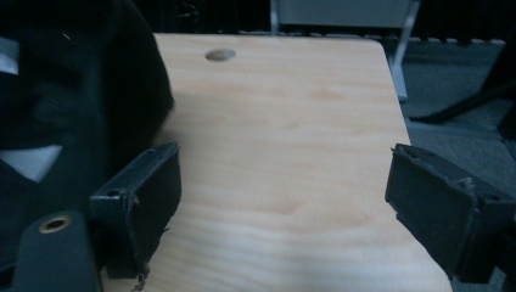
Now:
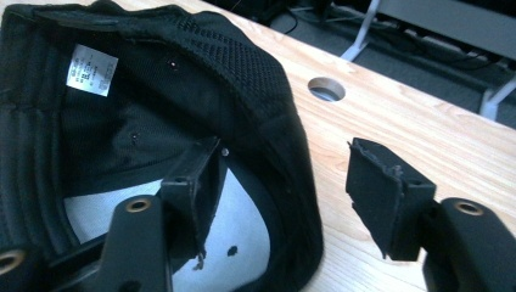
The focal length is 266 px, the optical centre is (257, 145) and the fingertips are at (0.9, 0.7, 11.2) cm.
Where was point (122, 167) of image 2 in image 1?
[45, 131]
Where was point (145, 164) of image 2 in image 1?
[64, 129]
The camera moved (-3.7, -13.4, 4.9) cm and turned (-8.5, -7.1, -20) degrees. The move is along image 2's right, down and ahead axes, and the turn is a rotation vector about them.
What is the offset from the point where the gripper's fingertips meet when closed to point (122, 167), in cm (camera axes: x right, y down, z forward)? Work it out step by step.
Same point in image 1: (45, 131)
Lens distortion: small
Without the rotation = (45, 131) rotated by (8.5, 7.1, 20) degrees = (110, 31)
Parallax in y = 31 − 167 = -136 px
Pixels from centre = 31 − 145 = -114 px
Depth = (focal length × move down − pixels from centre × move ahead) / parallax = (266 × (-13.4) − (-114) × 4.9) / (-136) = (-3564.4 − (-558.6)) / (-136) = -3005.8 / (-136) = 22.1 cm
Right of the camera = (x − centre x) × depth / focal length = (122 − 257) × 22.1 / 266 = -11.2 cm
Down from the camera = (y − centre y) × depth / focal length = (167 − 145) × 22.1 / 266 = 1.8 cm
Offset = (right, down, depth) − fingertips = (-11.2, 1.8, 22.1) − (0.9, 0.7, 11.2) = (-12.1, 1.1, 10.9) cm
Between the fingers? no
